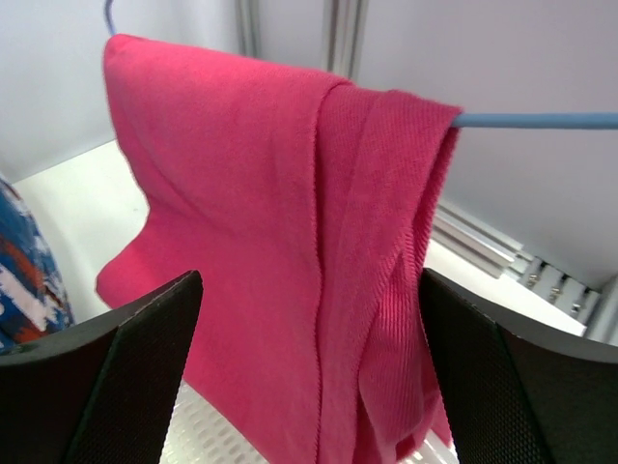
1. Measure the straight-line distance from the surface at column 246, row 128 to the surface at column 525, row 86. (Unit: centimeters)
I get 41.0 centimeters.
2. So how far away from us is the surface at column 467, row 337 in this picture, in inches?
Approximately 4.0 inches.
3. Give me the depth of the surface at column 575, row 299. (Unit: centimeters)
About 48.9 centimeters.
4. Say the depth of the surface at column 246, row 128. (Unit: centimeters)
Depth: 17.4 centimeters.
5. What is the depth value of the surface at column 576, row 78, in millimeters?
406 millimeters from the camera.
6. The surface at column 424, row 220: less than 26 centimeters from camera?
yes
